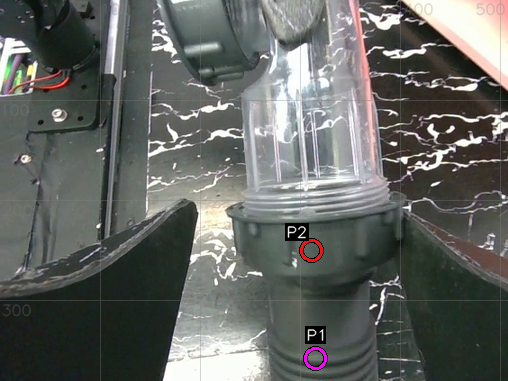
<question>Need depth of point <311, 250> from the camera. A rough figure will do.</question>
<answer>About 4 in</answer>
